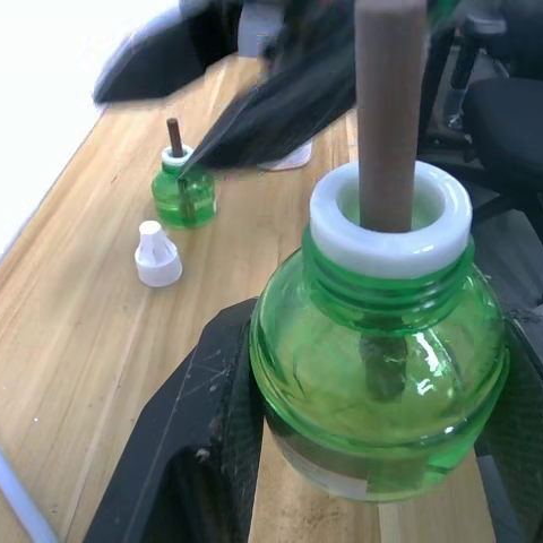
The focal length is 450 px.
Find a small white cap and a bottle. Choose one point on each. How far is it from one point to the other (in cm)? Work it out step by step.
Small white cap: pixel (156, 255), depth ≈ 26.6 cm
Bottle: pixel (378, 344), depth ≈ 6.4 cm
Offset across the image ≈ 11.0 cm
Depth offset = 26.6 - 6.4 = 20.2 cm
Distance = sqrt(offset across the image^2 + depth offset^2) = sqrt(11.0^2 + 20.2^2) = 23.0 cm
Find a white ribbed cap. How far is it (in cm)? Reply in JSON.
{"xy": [415, 253], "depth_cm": 5.8}
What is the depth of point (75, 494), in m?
0.200
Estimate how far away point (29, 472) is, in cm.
20.5
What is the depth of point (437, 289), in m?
0.063
